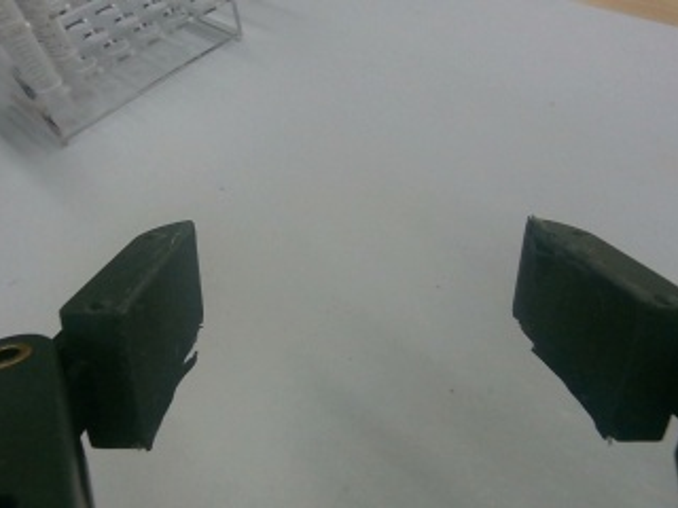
farther of the spot at (102, 379) and the desk near (386, 138) = The desk near (386, 138).
farther from camera (the spot at (378, 418) vs the spot at (369, 49)) = The spot at (369, 49).
the spot at (94, 261) distance from lens = 225 millimeters.
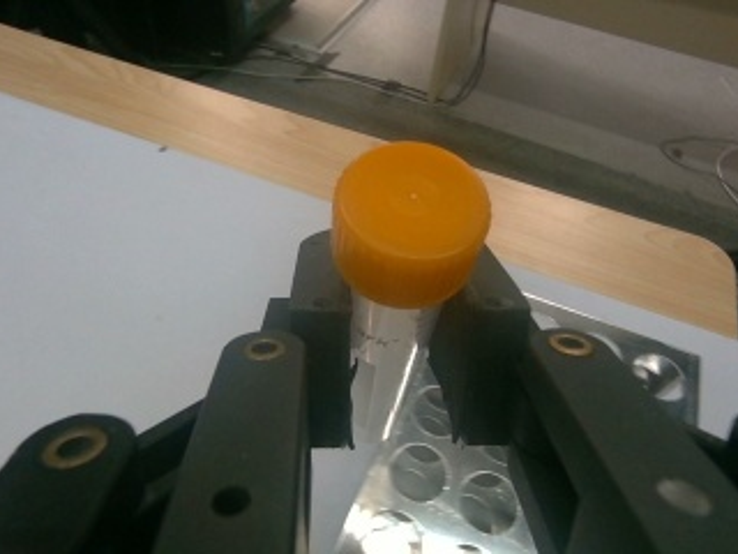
farther of the spot at (194, 315) and the orange cap near (411, 236) = The spot at (194, 315).
farther from camera (the spot at (702, 88) vs the spot at (665, 379)) = The spot at (702, 88).
the spot at (524, 451) distance from lens = 74 millimeters.
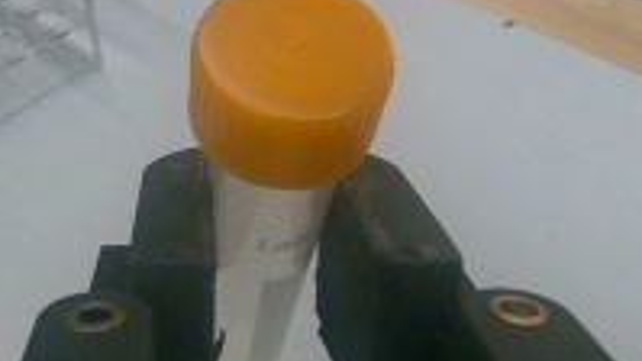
farther of the spot at (282, 53) and the spot at (524, 211) = The spot at (524, 211).
the spot at (279, 253) distance from lens = 82 millimeters.
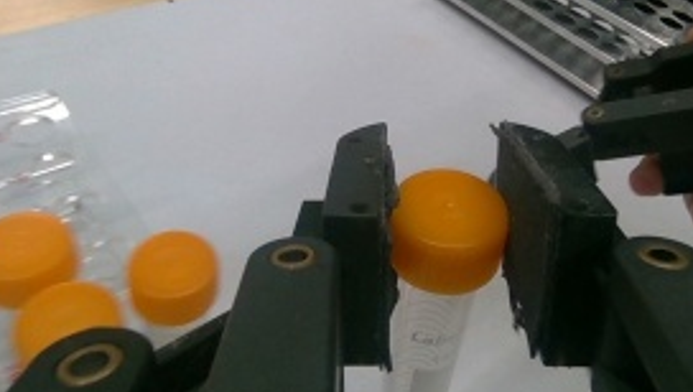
farther of the tube near (442, 240) and the spot at (192, 95) = The spot at (192, 95).
the spot at (587, 375) distance from lens = 266 millimeters.
